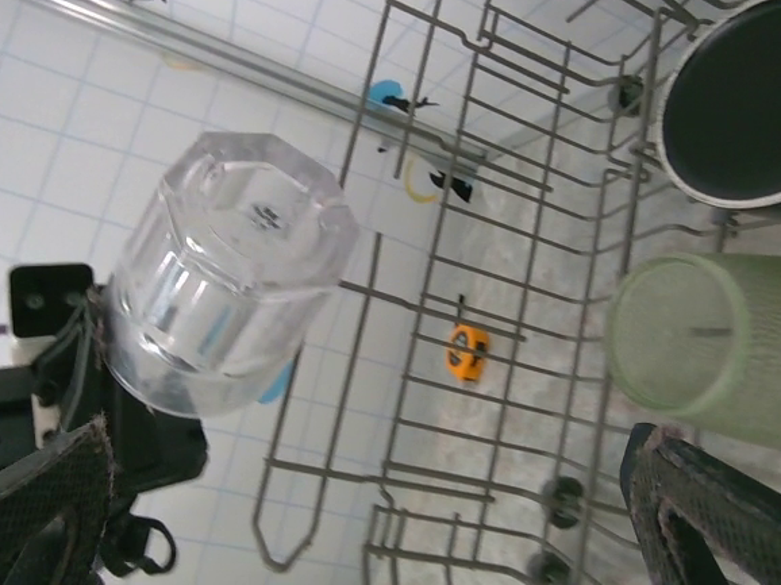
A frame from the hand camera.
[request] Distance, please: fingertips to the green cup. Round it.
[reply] 14 cm in a straight line.
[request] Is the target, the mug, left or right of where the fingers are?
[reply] That's right.
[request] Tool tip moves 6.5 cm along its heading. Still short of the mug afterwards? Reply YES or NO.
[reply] YES
